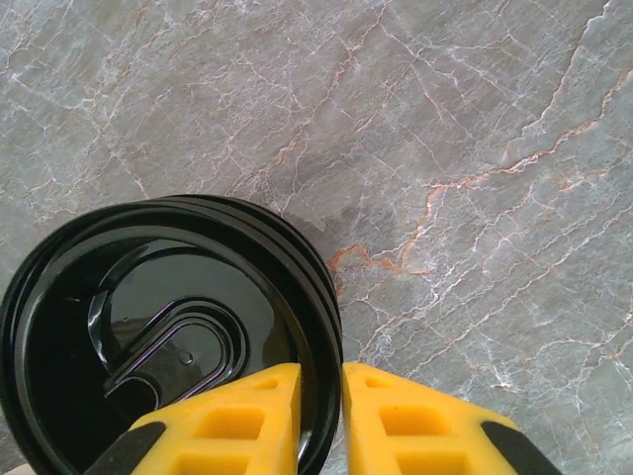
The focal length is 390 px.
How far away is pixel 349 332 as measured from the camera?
0.16 metres

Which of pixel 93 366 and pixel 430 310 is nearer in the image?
pixel 93 366

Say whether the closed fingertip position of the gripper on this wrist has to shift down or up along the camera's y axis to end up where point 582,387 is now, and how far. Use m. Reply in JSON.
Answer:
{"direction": "down", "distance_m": 0.026}

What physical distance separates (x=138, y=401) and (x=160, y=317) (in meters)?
0.03

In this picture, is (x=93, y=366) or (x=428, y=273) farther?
(x=428, y=273)

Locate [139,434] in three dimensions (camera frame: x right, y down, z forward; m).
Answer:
(-0.028, 0.031, 0.060)

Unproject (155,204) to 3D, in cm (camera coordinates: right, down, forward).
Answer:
(-3.9, -0.7, 9.1)

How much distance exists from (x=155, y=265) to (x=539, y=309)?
0.471 feet

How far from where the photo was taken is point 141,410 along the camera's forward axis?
115mm

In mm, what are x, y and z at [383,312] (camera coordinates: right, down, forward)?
(26, 32, 160)

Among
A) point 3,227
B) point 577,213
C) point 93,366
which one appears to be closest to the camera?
point 93,366

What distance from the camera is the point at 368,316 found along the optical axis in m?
0.16

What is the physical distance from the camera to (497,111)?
156 millimetres

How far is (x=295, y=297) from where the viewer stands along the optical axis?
3.54 inches

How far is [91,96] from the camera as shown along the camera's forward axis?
6.81 inches

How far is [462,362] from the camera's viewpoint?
0.16 metres

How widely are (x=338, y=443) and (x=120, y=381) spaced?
94mm

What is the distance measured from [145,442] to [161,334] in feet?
0.19

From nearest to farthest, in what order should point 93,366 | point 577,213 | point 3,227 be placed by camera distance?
1. point 93,366
2. point 577,213
3. point 3,227

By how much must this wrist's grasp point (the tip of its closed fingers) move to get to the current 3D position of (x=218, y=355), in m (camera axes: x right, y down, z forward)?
(-0.030, 0.000, 0.019)

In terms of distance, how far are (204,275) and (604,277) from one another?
0.15 m

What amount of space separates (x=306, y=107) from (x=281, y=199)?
40 mm

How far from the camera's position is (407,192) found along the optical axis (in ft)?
0.52

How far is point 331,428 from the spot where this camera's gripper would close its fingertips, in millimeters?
13

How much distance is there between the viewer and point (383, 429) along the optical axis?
62 millimetres

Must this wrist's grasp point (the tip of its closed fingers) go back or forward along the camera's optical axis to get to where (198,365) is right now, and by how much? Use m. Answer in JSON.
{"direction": "forward", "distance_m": 0.020}

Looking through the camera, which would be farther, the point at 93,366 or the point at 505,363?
the point at 505,363
